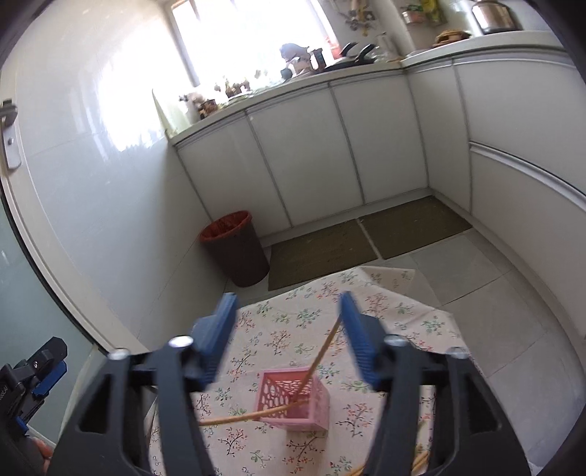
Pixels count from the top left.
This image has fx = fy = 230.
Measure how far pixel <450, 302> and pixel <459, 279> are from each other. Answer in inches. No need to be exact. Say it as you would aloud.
Four inches.
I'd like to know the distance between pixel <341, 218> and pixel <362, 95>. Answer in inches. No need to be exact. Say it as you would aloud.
Twenty-six inches.
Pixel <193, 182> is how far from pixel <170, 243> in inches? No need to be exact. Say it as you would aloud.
Sixteen inches.
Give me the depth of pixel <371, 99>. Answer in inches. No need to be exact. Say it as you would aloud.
Thirty-three inches.
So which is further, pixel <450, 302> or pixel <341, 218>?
Pixel <341, 218>.
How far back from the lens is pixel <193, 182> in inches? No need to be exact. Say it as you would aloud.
Forty-two inches.
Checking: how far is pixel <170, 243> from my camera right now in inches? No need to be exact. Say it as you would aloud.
Thirty-two inches.
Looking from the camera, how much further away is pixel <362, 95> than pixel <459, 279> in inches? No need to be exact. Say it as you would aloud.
Nine inches.
